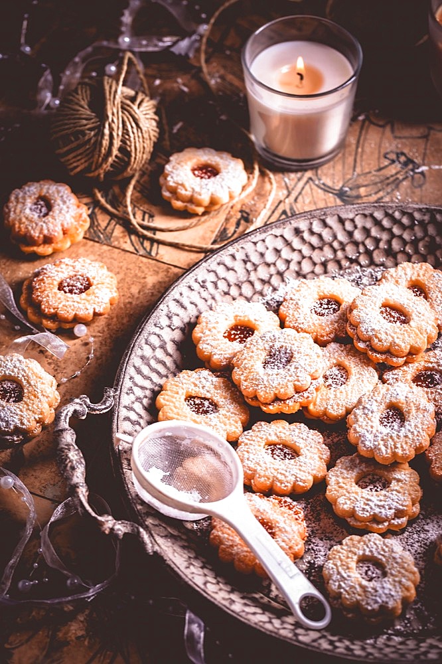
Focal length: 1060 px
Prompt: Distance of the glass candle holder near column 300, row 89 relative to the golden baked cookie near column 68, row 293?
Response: 0.199 m

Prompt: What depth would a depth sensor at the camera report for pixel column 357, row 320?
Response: 0.598 m

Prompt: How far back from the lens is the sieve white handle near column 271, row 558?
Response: 0.517 m

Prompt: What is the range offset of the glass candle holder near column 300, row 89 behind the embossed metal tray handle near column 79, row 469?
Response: 0.145 m

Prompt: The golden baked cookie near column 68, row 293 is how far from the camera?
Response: 0.655 m

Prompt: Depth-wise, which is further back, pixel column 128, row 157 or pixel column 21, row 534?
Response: pixel column 128, row 157

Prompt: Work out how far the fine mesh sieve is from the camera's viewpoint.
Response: 0.548 m

